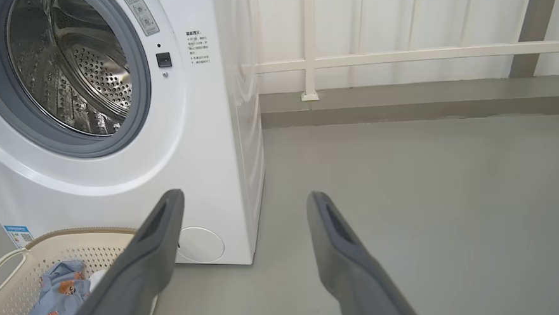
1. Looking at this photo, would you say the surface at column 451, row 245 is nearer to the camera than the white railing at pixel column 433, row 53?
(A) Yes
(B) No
A
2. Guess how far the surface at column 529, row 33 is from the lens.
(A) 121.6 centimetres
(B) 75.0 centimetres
A
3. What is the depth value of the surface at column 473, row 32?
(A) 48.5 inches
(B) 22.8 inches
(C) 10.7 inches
A
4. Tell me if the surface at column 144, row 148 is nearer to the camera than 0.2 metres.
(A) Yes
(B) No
B
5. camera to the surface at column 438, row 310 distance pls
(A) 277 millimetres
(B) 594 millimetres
B
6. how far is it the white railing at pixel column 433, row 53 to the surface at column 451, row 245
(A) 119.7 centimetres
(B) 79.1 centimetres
B
